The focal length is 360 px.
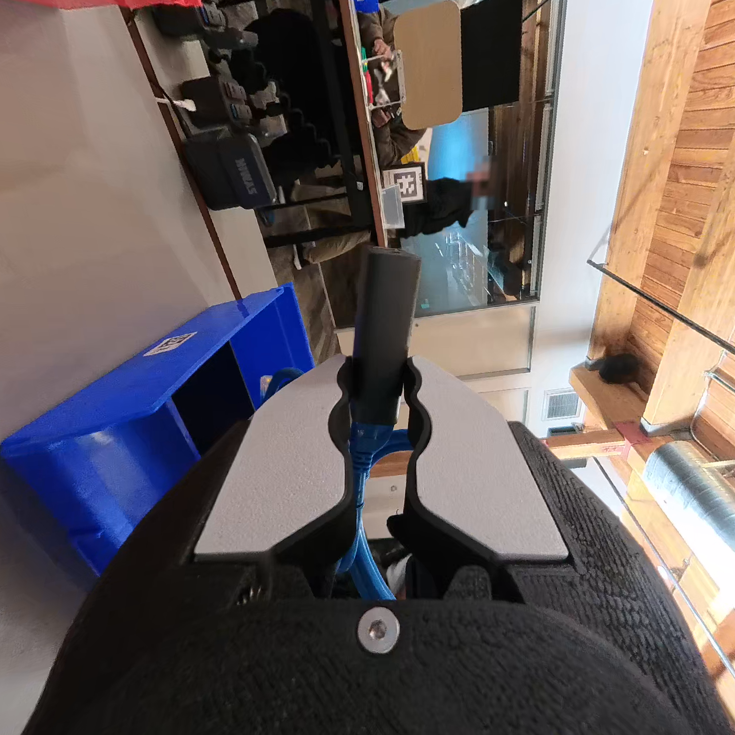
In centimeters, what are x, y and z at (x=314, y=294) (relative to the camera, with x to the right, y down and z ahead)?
(-53.0, -73.8, 370.4)

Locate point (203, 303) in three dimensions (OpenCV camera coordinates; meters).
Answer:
(-0.190, -0.073, 0.429)

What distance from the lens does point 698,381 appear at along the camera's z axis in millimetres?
2976

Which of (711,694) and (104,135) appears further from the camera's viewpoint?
(104,135)

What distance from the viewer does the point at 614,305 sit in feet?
12.878

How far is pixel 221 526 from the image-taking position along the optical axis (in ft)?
0.224

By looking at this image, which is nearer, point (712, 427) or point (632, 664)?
point (632, 664)

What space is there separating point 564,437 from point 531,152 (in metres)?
2.817

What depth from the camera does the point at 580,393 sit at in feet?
13.901

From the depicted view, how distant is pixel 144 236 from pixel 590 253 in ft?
14.490

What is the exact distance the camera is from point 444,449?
84mm

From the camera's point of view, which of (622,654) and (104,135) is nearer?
(622,654)

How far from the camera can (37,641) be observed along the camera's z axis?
0.210 m

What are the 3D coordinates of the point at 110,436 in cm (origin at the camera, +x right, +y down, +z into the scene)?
(-19.3, 5.3, 27.6)

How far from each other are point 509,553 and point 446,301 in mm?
4308

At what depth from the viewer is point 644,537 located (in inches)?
147.11

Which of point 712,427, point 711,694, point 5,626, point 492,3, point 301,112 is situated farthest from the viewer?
point 712,427

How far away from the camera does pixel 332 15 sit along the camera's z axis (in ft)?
4.362

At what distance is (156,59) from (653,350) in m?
4.628

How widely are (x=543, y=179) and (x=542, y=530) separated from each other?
427.6 cm

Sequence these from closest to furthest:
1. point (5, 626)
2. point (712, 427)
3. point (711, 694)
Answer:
point (711, 694), point (5, 626), point (712, 427)

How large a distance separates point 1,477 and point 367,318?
0.237 m

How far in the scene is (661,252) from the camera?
11.270 feet
